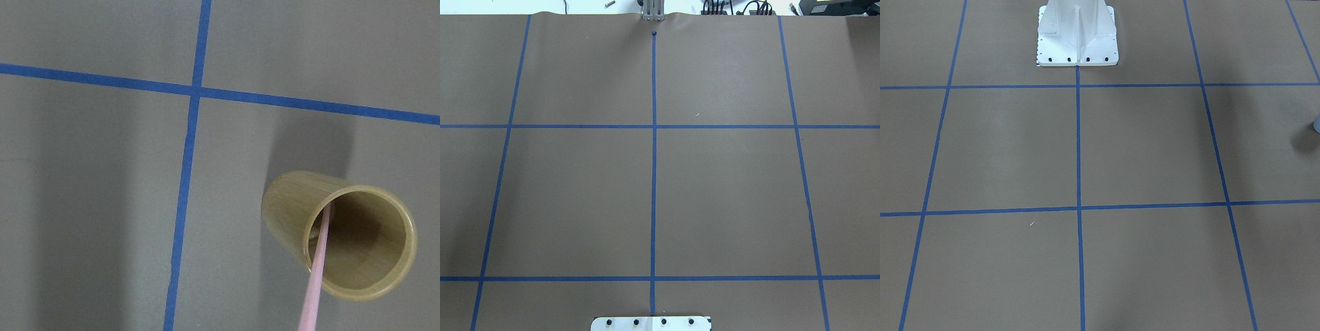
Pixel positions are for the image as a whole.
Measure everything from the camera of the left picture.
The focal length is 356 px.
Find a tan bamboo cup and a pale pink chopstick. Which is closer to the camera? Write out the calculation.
Tan bamboo cup: at (349, 236), depth ≈ 32.6 cm
Pale pink chopstick: at (315, 273), depth ≈ 23.5 cm
Compare the depths: 23.5 < 32.6
Answer: pale pink chopstick
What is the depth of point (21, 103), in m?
0.359
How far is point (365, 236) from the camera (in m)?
0.303
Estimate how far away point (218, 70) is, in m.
0.365
